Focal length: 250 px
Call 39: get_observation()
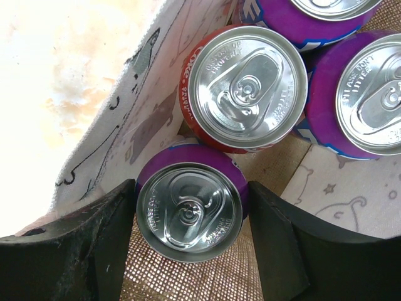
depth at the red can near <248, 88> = 11.1 cm
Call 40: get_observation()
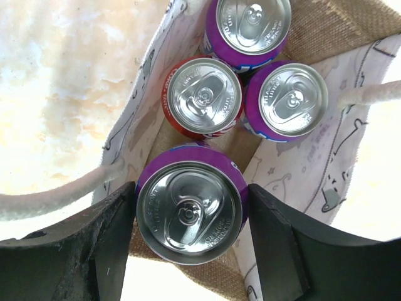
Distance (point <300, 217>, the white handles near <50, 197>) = 9.7 cm
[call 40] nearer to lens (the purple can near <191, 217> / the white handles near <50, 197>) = the white handles
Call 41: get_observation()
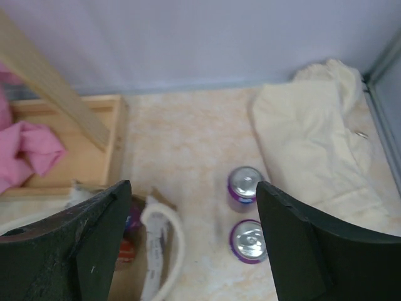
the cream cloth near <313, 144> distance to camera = 47.9 cm
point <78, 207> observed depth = 10.1 cm
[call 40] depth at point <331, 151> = 17.8 cm
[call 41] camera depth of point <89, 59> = 57.8 cm
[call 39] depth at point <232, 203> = 12.3 cm
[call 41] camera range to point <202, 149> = 55.4 cm
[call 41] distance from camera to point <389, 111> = 57.0 cm
